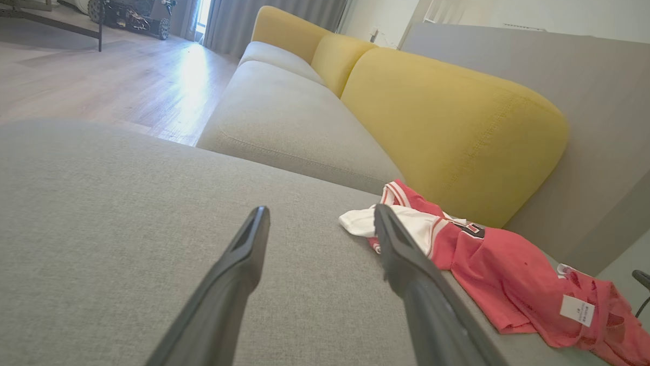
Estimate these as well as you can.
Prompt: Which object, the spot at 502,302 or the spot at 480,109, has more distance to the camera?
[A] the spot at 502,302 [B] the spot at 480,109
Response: [B] the spot at 480,109

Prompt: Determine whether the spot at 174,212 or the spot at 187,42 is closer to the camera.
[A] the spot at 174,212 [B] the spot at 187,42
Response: [A] the spot at 174,212

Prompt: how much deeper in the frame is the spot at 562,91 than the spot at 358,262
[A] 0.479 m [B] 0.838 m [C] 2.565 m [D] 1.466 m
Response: [A] 0.479 m

